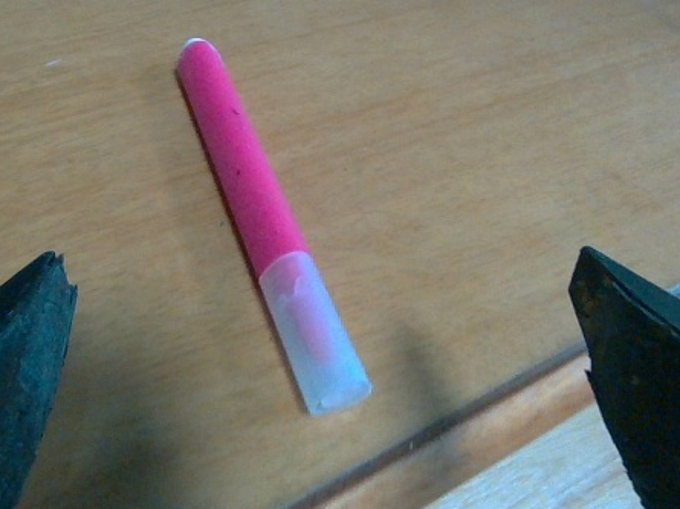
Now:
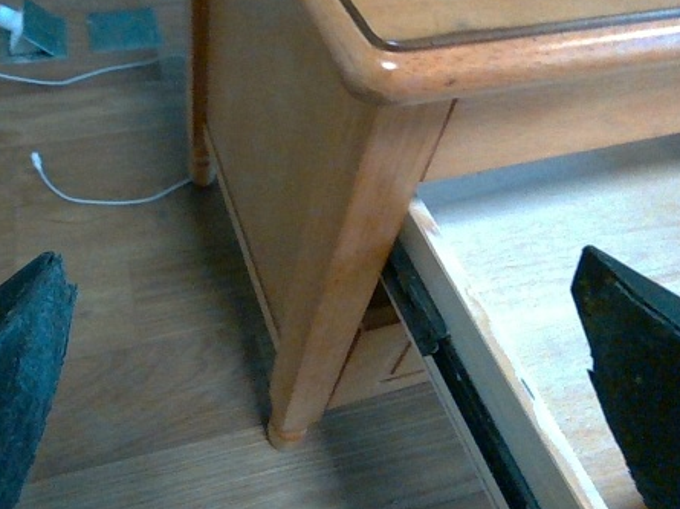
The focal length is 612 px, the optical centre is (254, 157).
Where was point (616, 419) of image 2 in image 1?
on the gripper
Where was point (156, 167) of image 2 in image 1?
hidden
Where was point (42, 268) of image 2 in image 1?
on the gripper
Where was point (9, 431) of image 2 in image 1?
on the gripper
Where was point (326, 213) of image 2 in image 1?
out of view
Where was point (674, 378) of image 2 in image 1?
on the gripper
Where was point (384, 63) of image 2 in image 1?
out of view
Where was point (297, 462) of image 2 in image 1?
out of view
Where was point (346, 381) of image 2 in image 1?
out of view
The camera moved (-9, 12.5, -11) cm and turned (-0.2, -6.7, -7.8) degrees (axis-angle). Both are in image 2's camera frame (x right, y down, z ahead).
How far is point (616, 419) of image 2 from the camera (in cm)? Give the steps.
Match in image 1: it moves with the camera, so can't triangulate
Estimated depth ~ 8.8 cm
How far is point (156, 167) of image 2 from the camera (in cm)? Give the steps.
Match in image 1: hidden, so can't triangulate
Estimated depth ~ 88.2 cm
